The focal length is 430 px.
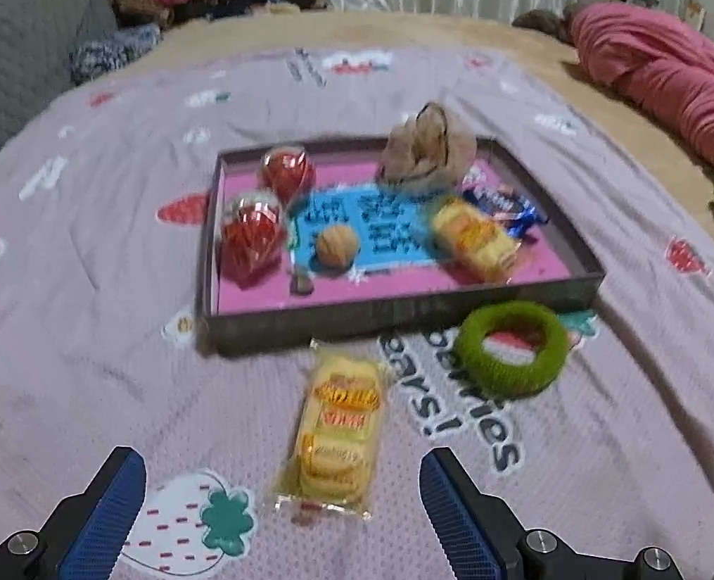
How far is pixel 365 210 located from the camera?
0.392 meters

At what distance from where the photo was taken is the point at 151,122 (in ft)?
1.767

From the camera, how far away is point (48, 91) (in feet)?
2.606

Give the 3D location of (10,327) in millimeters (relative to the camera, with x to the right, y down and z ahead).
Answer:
(-276, 23, 268)

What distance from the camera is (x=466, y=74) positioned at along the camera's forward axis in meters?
0.716

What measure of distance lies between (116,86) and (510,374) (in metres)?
0.847

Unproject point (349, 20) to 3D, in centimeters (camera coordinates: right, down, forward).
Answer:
(1.1, -87.1, 121.0)

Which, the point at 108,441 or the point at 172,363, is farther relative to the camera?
the point at 172,363

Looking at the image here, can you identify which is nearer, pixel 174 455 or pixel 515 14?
pixel 174 455

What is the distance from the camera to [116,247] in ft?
1.140

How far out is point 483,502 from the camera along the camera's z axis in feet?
0.292

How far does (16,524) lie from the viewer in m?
0.164

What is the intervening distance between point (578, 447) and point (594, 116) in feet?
2.214

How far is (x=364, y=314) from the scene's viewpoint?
0.283 meters

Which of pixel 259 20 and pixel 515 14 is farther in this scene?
pixel 515 14

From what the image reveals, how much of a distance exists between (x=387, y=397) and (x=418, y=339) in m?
0.054

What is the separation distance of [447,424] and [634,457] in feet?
0.419
